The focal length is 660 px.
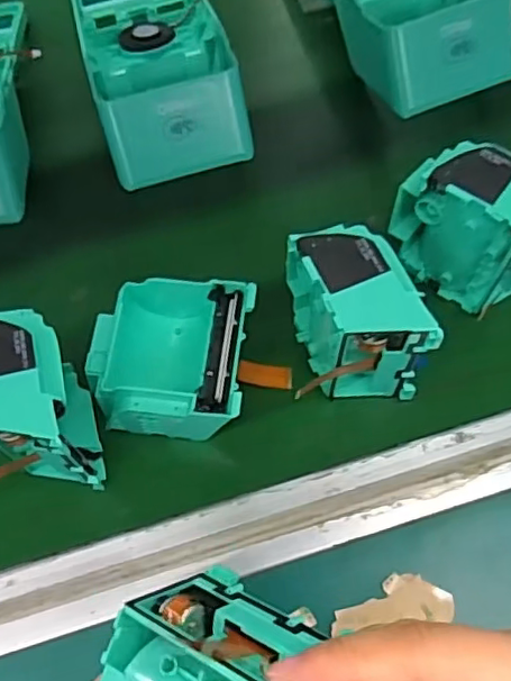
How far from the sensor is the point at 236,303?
33.8 cm

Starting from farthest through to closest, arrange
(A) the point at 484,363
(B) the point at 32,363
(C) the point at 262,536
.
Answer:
(A) the point at 484,363 → (C) the point at 262,536 → (B) the point at 32,363

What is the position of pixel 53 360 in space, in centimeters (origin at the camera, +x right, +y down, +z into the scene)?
(-8.8, 0.9, 29.0)

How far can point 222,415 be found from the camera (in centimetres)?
30.7

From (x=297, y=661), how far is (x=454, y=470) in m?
0.175

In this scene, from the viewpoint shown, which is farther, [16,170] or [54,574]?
[16,170]

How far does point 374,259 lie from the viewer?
30.1cm

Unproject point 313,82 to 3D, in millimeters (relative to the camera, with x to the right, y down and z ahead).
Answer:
(38, -165, 464)

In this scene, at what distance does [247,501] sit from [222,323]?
90mm

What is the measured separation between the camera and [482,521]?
314mm

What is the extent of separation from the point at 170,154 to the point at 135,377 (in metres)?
0.129

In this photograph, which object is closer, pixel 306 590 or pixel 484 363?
pixel 306 590

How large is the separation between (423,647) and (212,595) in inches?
3.05

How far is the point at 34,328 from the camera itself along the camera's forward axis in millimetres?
293

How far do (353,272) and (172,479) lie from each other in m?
0.136

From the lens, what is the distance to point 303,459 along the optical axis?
349mm

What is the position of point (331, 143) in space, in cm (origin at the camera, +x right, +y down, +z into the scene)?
(4.8, -12.1, 44.2)

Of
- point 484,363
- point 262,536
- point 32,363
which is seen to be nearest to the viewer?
point 32,363

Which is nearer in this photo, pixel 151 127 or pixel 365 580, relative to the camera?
pixel 365 580

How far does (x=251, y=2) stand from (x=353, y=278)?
286 millimetres

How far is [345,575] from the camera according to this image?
0.302 metres

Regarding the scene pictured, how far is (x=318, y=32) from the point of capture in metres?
0.478

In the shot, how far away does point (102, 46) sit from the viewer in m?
0.444
